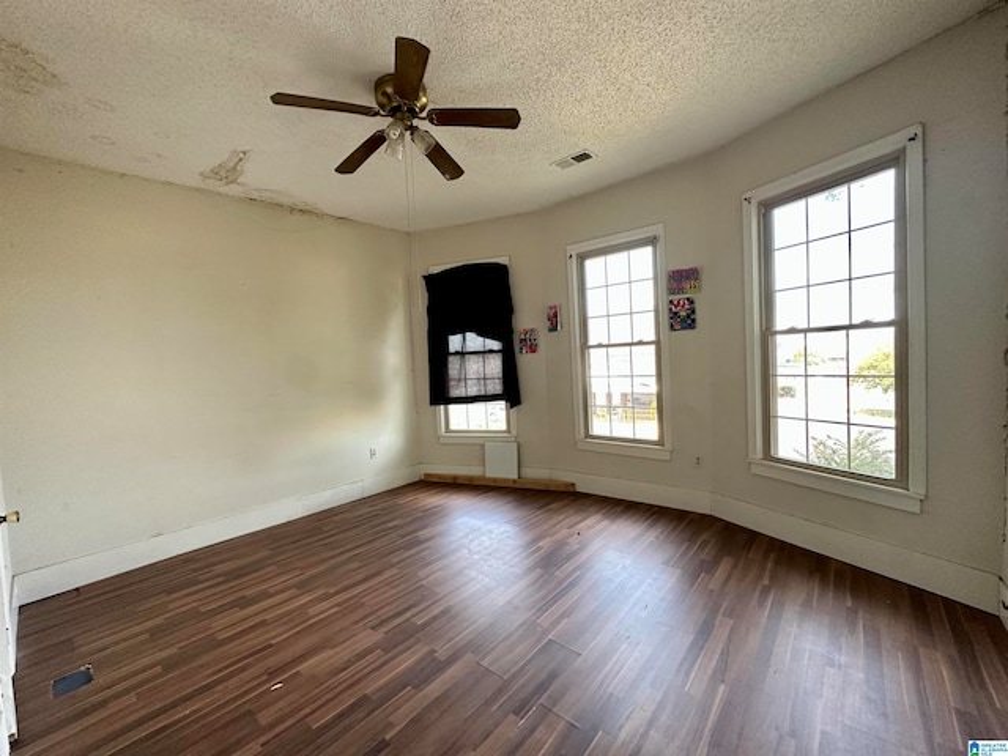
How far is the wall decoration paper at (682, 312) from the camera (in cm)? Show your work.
Edges: (682, 296), (682, 331)
Actual span ≈ 29.5 cm
Span in pixels = 331 - 296 = 35 px
Focal length ≈ 400 px
Depth = focal length × actual span / span in pixels = 400 × 29.5 / 35 = 337.1 cm
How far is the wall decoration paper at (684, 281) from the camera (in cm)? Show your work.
Edges: (666, 281), (701, 281)
Actual span ≈ 28.9 cm
Span in pixels = 701 - 666 = 35 px
Depth = focal length × actual span / span in pixels = 400 × 28.9 / 35 = 330.3 cm
